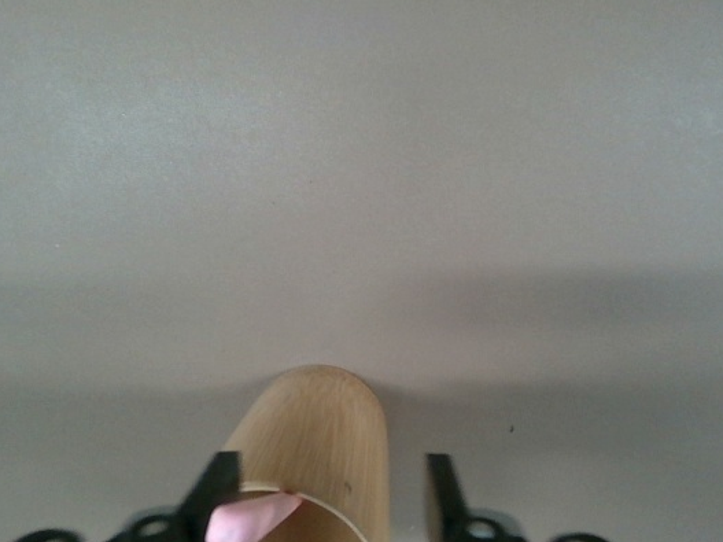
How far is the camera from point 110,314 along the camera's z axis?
298 mm

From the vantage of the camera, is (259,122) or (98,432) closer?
(259,122)

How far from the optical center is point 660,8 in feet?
0.869

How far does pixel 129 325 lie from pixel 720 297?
1.072ft

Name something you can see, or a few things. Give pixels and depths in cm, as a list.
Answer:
- chopstick (251, 522): 15.4 cm

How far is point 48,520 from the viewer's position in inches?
12.52

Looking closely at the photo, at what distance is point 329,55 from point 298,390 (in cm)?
17.0

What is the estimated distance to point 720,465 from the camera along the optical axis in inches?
11.66

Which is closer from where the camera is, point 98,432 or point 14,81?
point 14,81

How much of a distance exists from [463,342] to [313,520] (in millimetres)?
123

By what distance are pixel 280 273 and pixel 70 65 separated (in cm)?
15.4

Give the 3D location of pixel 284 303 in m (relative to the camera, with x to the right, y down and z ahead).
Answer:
(-0.042, 0.018, 0.293)

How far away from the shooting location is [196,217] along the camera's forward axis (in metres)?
0.289

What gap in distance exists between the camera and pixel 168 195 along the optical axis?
0.288 metres

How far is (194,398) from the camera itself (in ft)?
0.994

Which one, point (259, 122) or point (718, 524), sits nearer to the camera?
point (259, 122)

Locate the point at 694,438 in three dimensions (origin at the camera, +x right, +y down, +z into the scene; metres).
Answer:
(0.190, 0.096, 0.294)

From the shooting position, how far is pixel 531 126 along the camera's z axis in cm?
27.5
